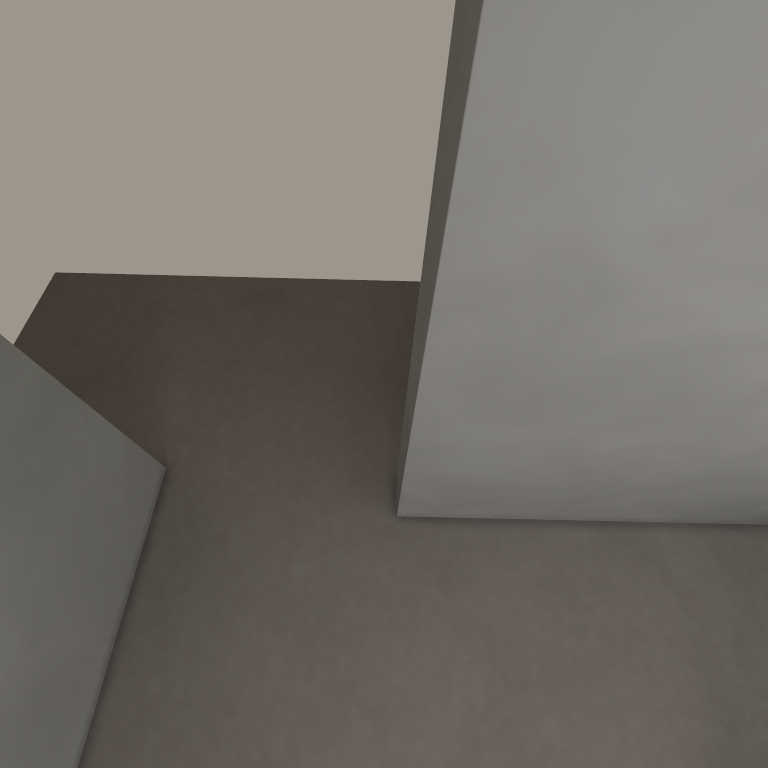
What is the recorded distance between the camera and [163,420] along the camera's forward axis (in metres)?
1.796

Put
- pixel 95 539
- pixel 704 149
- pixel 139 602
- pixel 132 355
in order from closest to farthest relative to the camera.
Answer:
pixel 704 149 < pixel 95 539 < pixel 139 602 < pixel 132 355

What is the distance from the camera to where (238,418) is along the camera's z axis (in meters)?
1.807

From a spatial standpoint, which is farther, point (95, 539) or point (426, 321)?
point (95, 539)

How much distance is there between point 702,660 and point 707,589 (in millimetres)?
232

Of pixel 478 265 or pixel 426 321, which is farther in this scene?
pixel 426 321

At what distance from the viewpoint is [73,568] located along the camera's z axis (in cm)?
118.8

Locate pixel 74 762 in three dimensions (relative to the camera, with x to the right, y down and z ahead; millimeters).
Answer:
(-885, 1082, 1210)

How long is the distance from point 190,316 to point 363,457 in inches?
44.72

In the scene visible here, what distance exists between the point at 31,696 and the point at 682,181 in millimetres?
1654

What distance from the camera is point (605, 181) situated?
1.388 ft

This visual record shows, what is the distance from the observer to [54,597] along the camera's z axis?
1.121 m

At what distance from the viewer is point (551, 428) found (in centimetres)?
91.7

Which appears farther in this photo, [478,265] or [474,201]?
[478,265]

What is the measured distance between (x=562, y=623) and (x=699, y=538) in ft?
2.094

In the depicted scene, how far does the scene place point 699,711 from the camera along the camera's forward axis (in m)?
1.315

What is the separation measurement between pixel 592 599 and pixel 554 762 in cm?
48.3

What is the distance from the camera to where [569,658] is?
138.1cm

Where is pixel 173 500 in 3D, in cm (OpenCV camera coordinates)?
(-80.8, 44.7, 162.4)

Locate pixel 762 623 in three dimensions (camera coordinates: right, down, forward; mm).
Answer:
(1289, 816, 1441)

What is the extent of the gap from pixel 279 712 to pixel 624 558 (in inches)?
50.24

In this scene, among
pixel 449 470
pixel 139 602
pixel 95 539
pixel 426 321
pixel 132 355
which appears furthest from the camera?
pixel 132 355

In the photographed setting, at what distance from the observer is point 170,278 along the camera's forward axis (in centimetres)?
221.6
